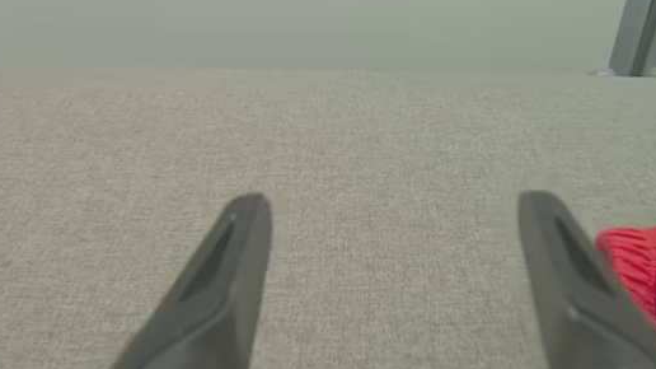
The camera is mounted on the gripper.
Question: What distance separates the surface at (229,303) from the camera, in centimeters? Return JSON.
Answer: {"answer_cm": 8.4}

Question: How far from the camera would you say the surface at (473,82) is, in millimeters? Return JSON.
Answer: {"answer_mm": 379}

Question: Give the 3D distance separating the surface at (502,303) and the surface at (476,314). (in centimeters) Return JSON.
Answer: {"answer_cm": 1.1}

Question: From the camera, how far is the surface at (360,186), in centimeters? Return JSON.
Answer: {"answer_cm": 27.4}

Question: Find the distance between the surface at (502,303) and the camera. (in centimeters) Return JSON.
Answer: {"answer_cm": 21.4}

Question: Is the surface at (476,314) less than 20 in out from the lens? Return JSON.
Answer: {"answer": true}

